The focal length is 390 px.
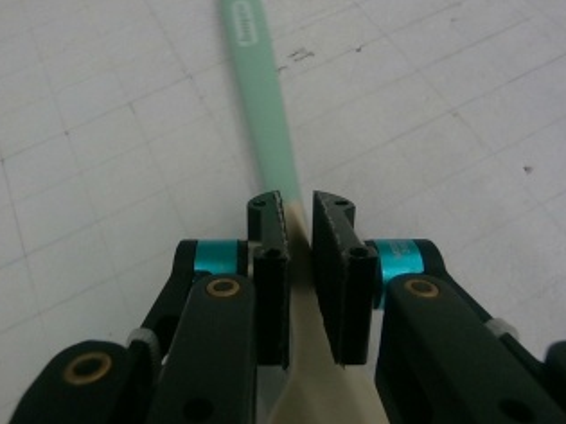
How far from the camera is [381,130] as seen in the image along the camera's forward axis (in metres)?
0.13

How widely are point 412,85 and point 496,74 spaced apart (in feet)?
0.09

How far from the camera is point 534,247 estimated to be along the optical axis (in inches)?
4.40

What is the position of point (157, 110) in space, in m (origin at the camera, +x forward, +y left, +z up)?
(0.135, 0.045, 0.036)

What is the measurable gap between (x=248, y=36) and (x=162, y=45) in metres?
0.03

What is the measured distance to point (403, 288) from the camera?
0.222ft

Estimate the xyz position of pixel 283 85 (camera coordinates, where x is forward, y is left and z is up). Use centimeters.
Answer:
(13.8, 0.0, 4.5)

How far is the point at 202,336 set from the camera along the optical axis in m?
0.05

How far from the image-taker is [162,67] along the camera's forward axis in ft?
0.47

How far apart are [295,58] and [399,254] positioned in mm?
93

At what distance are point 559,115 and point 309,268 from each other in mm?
98

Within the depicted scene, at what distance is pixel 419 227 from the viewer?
0.12m

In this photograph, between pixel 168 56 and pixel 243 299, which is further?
pixel 168 56

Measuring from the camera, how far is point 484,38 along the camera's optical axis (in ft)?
0.47

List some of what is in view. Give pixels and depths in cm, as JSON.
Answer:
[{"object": "toothbrush", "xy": [263, 96], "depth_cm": 13.6}]

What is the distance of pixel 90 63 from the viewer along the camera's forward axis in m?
0.15

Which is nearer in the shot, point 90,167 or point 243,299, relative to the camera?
point 243,299

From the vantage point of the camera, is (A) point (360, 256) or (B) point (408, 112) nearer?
(A) point (360, 256)
